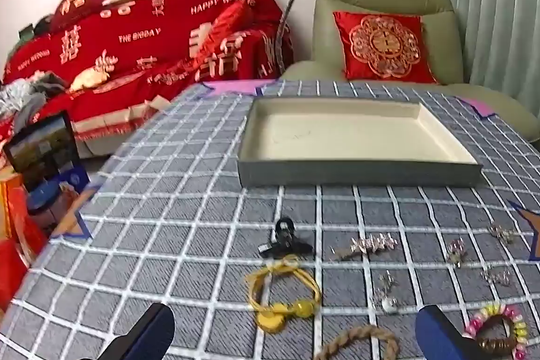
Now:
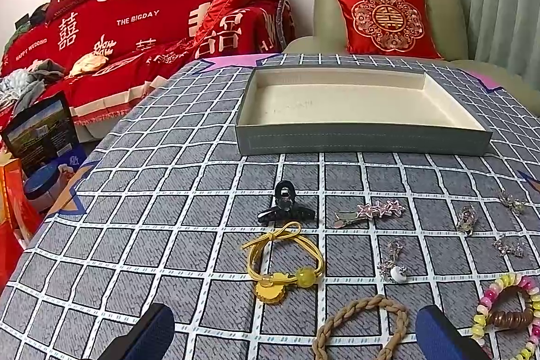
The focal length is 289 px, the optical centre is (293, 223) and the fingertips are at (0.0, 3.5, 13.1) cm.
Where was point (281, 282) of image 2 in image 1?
[281, 312]
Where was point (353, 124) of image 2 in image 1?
[350, 160]
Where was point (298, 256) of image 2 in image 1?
[297, 288]
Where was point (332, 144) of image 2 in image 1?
[329, 179]
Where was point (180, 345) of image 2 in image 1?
out of view
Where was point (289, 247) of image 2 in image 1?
[288, 279]
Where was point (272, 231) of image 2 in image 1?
[272, 263]
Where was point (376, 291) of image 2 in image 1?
[368, 320]
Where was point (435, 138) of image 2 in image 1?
[427, 172]
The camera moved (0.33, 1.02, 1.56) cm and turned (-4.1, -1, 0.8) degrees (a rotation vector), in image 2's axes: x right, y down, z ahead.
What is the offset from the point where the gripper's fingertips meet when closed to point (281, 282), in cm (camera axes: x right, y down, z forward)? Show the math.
Match in image 1: (281, 312)
Lens distortion: small
With the camera's turn undone = (281, 312) rotated by (4.1, 1, -0.8) degrees = (287, 290)
Disparity in y = 290 − 282 = 8 px, too small to triangulate
Depth ≈ 18.0 cm
Right of the camera = (x − centre x) × depth / focal length = (281 − 293) × 18.0 / 289 = -0.7 cm
Down from the camera = (y − centre y) × depth / focal length = (282 − 223) × 18.0 / 289 = 3.7 cm
From the fingertips = (right, down, depth) − fingertips = (-0.7, 3.7, 18.0) − (0.0, 3.5, 13.1) = (-0.7, 0.2, 4.9) cm
Is that point where the fingertips would close? no
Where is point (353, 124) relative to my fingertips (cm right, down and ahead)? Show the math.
Match in image 1: (350, 160)
Lens distortion: too large to triangulate
Depth ≈ 26.4 cm
Right of the camera ≈ 5.8 cm
Down from the camera ≈ -9.5 cm
From the fingertips = (right, down, depth) − fingertips = (5.8, -9.5, 26.4) − (0.0, 3.5, 13.1) = (5.8, -13.0, 13.3) cm
Is that point where the fingertips would close? no
